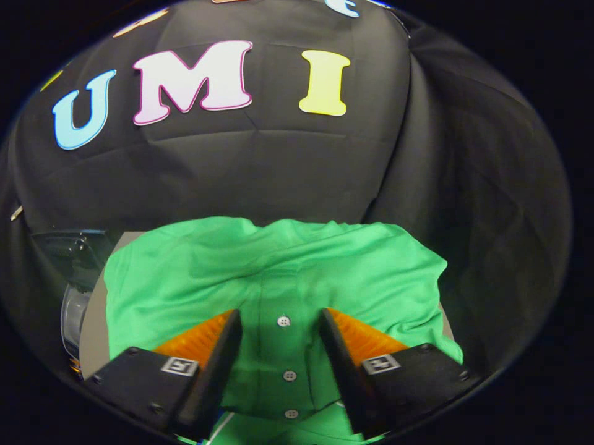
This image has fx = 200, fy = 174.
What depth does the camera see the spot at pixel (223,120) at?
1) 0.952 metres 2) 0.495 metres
2) 0.495 metres
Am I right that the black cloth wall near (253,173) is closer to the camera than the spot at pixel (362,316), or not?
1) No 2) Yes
1) No
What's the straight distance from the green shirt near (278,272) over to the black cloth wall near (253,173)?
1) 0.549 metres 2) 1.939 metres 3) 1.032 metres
1) 0.549 metres
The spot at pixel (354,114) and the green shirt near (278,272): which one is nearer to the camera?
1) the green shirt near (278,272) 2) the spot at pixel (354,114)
1) the green shirt near (278,272)
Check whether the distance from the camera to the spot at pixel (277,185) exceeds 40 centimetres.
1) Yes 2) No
1) Yes
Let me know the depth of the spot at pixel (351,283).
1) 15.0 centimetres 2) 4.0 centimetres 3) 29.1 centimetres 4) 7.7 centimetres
1) 15.0 centimetres
